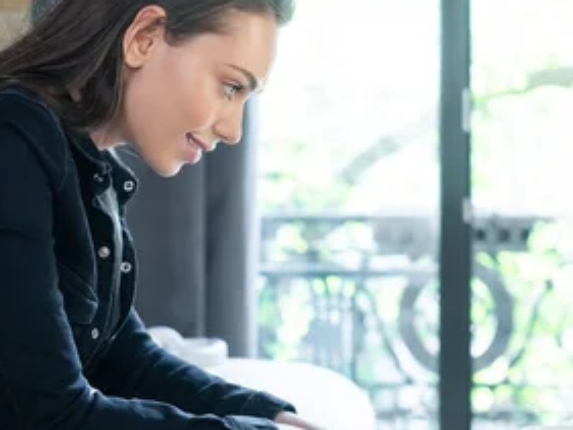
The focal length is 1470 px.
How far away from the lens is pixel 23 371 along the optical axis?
127 centimetres

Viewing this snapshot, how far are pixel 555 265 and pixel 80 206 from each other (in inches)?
105

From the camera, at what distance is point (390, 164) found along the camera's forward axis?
3.71 meters

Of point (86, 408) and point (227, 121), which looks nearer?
point (86, 408)

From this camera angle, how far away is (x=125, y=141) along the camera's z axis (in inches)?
60.9

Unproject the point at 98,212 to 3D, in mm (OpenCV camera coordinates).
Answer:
(-188, -2, 1467)

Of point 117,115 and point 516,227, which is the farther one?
point 516,227

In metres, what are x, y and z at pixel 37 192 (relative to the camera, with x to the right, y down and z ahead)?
(-0.22, -0.02, 1.31)

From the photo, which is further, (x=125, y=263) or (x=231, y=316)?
(x=231, y=316)

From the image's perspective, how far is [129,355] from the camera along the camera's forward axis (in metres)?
1.65

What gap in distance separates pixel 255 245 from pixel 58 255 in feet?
6.23

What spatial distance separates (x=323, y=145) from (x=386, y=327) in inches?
21.1

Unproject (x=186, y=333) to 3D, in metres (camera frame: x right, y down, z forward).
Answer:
(-0.22, 0.26, 3.27)

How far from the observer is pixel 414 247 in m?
3.85

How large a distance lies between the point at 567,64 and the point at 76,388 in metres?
2.67

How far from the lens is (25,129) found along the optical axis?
1322 millimetres

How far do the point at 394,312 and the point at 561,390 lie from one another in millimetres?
510

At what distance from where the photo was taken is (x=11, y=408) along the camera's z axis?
1.31m

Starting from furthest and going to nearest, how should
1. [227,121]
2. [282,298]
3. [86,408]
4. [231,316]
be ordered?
[282,298]
[231,316]
[227,121]
[86,408]

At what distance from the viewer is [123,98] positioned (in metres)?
1.49

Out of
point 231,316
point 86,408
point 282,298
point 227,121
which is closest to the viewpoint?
point 86,408

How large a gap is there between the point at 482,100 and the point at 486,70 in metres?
0.08

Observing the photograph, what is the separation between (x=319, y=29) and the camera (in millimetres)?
3653
